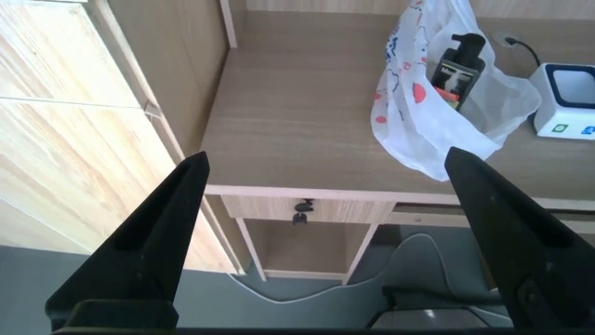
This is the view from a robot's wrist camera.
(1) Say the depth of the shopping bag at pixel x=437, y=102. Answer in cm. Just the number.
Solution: 38.9
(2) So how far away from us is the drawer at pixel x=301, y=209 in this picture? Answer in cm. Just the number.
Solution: 47.8
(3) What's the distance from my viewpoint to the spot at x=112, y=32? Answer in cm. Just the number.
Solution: 30.7
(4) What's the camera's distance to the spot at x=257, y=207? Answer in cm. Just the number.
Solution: 52.3
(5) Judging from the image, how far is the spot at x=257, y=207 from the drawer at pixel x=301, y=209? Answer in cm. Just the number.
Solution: 8.5
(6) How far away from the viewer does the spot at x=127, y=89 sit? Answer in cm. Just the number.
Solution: 35.0
